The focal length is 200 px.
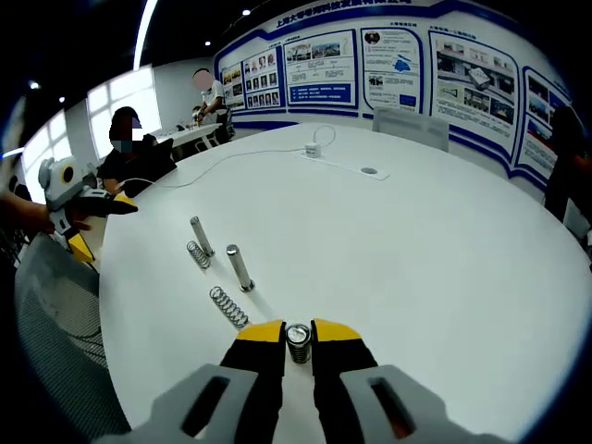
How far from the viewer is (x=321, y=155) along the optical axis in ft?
1.747

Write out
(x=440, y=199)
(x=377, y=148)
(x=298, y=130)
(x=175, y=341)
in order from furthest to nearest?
(x=298, y=130) > (x=377, y=148) > (x=440, y=199) > (x=175, y=341)

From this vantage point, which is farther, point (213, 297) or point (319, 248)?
point (319, 248)

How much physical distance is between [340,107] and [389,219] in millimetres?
2300

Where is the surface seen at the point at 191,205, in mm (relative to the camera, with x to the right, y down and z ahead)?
(-222, -48, 354)

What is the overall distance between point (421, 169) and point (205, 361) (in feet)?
1.989

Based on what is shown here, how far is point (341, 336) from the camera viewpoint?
80 millimetres

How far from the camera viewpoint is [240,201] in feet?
1.151

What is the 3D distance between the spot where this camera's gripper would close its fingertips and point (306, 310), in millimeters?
53

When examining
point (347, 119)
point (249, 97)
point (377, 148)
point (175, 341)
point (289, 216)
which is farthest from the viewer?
point (249, 97)

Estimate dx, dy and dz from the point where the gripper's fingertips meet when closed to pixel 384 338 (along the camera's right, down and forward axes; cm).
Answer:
(7.3, 3.7, 1.9)

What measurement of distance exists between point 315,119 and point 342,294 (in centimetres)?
269.9

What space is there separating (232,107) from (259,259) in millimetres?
4412

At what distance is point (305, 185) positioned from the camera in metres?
0.382

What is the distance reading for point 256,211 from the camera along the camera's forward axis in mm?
317

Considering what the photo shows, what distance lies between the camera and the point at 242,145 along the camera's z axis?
72.3cm

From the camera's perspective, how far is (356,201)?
1.074ft

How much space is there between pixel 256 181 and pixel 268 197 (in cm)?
8.7

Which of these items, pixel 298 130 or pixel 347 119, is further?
pixel 347 119

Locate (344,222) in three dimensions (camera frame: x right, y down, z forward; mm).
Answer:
(66, -10, 281)

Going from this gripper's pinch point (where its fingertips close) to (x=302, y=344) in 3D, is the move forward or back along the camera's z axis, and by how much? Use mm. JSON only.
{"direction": "back", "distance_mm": 24}

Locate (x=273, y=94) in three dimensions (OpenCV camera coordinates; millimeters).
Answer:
(-418, -2156, 2570)

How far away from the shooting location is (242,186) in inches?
15.84

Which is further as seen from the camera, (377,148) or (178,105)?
(178,105)

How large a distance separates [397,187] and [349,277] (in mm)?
263

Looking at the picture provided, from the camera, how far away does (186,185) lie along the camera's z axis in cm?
44.9

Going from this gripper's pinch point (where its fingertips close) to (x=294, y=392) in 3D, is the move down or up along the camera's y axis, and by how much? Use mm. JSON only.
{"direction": "down", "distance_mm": 67}
